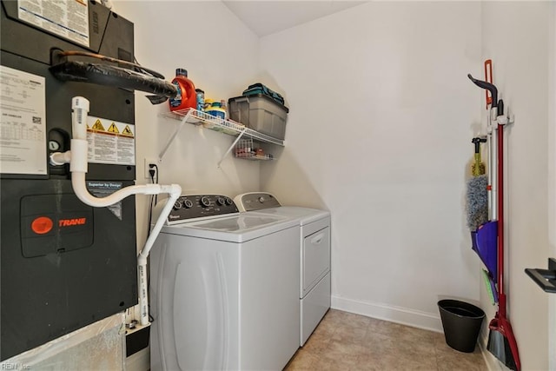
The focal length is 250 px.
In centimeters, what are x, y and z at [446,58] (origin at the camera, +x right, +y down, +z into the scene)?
(125, -94, 183)

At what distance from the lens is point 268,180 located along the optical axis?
2.54 m

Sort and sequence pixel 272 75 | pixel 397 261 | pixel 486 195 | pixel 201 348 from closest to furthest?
pixel 201 348 < pixel 486 195 < pixel 397 261 < pixel 272 75

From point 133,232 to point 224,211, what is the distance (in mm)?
898

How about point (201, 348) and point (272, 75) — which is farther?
point (272, 75)

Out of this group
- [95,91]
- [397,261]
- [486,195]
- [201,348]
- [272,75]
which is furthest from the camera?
[272,75]

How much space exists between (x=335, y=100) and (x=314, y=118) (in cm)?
25

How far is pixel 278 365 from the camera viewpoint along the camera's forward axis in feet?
4.43

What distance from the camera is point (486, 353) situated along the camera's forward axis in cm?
150

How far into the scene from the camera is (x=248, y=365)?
1.11 meters

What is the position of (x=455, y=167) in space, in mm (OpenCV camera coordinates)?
(1292, -133, 1787)

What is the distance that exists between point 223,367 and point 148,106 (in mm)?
1444

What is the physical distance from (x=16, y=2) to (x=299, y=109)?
198 cm

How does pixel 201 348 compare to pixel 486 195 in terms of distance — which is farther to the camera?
pixel 486 195

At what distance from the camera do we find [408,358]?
154 cm

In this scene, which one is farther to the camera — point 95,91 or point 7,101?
point 95,91

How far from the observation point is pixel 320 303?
6.33ft

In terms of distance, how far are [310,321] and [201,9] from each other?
243cm

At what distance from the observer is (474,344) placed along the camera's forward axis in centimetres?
157

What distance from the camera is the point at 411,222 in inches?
75.8

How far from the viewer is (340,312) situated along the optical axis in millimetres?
2113

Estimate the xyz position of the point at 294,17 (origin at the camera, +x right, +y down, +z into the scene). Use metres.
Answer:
(0.15, -1.56, 2.28)

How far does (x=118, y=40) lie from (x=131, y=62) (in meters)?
0.07
